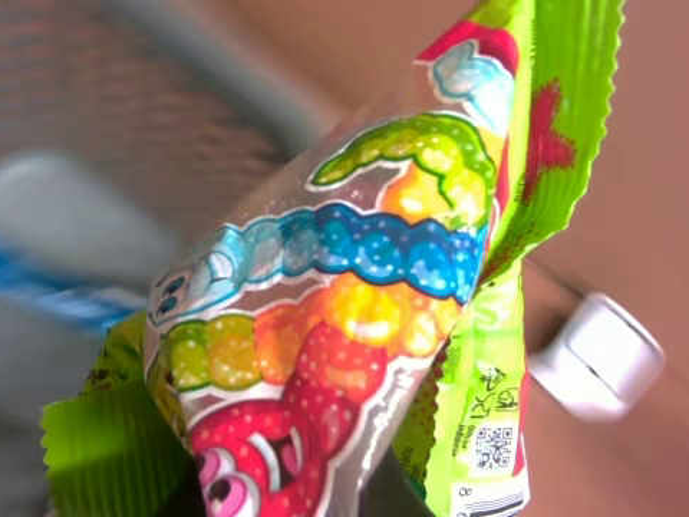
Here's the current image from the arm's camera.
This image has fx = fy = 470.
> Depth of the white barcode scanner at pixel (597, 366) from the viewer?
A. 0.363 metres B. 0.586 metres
B.
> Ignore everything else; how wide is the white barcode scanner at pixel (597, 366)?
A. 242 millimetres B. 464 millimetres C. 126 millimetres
C.
